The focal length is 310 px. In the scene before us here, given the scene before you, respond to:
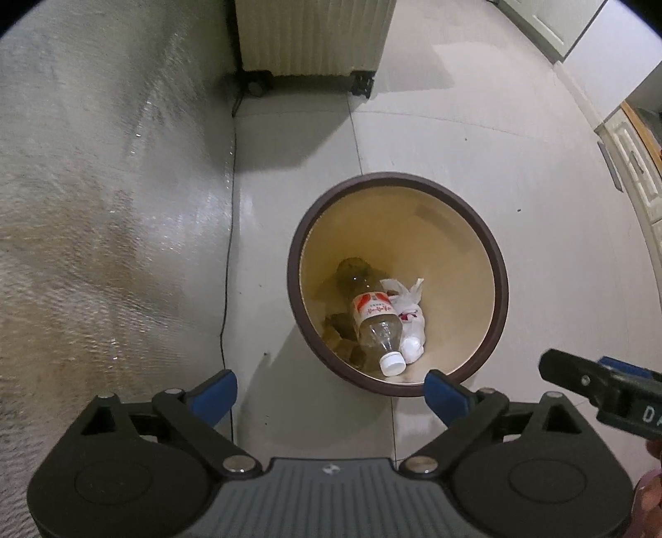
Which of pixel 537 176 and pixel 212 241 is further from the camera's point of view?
pixel 537 176

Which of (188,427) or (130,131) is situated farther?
(130,131)

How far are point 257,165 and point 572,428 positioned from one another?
666 millimetres

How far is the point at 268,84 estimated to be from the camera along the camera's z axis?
63.2 centimetres

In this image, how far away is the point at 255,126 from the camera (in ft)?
2.043

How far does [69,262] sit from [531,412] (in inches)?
8.72

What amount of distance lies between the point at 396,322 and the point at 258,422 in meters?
0.290

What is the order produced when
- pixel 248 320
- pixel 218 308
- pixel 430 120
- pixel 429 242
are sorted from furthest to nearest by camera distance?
pixel 430 120 → pixel 248 320 → pixel 218 308 → pixel 429 242

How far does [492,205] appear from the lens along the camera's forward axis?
63.9cm

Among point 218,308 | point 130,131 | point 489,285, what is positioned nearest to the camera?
point 130,131

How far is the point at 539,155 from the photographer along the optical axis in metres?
0.711

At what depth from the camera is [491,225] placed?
625 millimetres

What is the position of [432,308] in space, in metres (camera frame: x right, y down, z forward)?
(0.164, 0.009, 0.478)

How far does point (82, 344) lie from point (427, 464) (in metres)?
0.184

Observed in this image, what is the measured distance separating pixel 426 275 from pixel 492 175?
43.2 centimetres

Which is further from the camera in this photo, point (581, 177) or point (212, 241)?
point (581, 177)

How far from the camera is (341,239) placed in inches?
16.67

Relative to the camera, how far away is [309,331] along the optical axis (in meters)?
0.281

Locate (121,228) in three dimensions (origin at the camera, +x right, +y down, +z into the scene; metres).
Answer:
(-0.153, -0.055, 0.184)

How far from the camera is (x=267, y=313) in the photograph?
0.537 metres

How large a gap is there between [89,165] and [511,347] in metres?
0.705

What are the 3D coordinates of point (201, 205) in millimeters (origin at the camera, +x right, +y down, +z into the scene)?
(-174, -131, 378)

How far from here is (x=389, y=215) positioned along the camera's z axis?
38.8 cm
